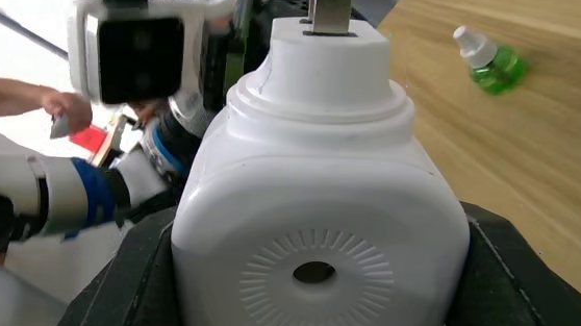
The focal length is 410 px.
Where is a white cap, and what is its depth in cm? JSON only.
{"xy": [477, 48], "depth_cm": 38.7}
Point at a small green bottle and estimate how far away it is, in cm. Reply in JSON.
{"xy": [498, 69], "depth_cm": 39.3}
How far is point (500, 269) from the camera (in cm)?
6.8
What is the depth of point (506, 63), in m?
0.389
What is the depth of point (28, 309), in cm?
22.0
